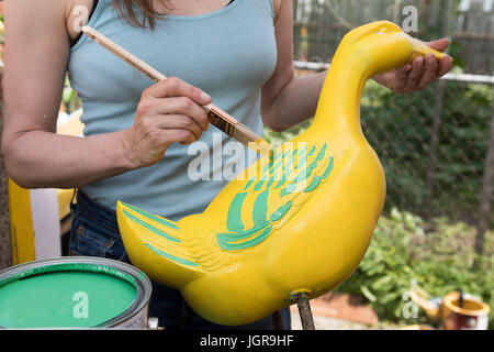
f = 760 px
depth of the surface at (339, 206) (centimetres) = 92.2
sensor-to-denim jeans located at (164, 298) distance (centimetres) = 106.2
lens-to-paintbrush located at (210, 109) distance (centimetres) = 90.6
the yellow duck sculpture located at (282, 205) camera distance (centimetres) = 92.3
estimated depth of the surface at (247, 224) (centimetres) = 93.0
